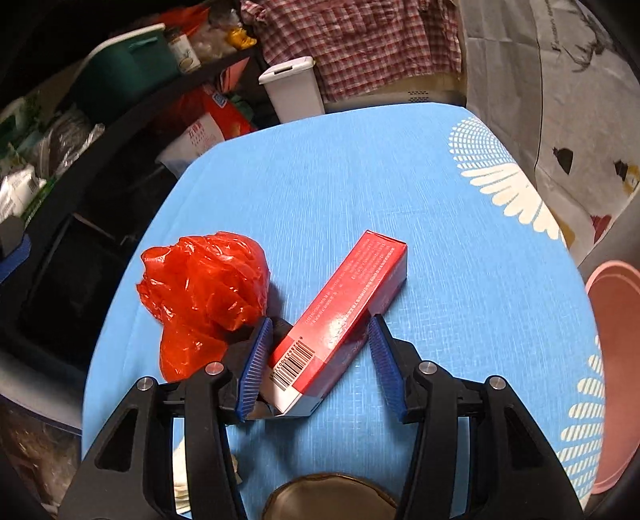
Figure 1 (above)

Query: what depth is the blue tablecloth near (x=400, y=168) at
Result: Approximately 21.6 cm
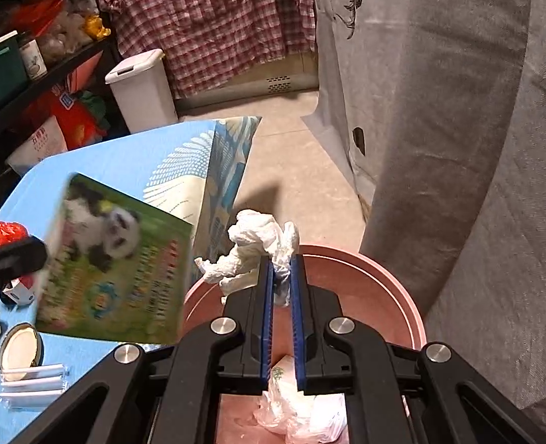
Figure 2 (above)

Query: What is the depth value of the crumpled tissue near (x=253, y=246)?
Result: Approximately 12.4 cm
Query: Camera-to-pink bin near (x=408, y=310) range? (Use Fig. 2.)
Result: Approximately 27.5 cm
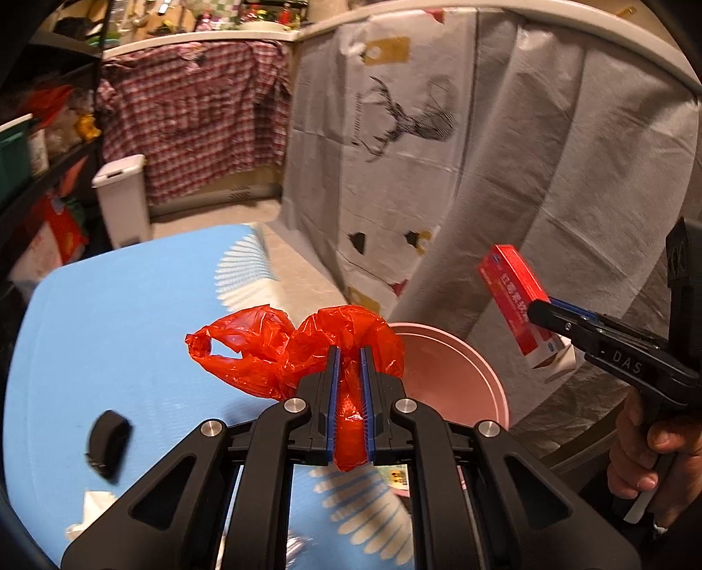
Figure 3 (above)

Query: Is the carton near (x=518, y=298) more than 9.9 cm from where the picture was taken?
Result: Yes
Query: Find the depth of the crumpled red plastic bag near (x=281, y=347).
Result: Approximately 15.2 cm
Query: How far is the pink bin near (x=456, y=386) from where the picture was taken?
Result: Approximately 39.4 cm
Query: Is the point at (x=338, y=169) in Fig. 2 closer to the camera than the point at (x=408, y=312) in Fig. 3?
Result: No
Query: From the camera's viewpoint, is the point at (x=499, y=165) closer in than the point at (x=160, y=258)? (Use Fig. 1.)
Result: No
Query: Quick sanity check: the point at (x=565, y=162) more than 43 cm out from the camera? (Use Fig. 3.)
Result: No
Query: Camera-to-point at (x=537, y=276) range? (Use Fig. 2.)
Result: Approximately 15.9 cm
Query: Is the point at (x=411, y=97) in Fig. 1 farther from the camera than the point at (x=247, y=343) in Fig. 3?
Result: Yes
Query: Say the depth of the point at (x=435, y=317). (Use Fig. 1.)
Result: Approximately 13.3 cm
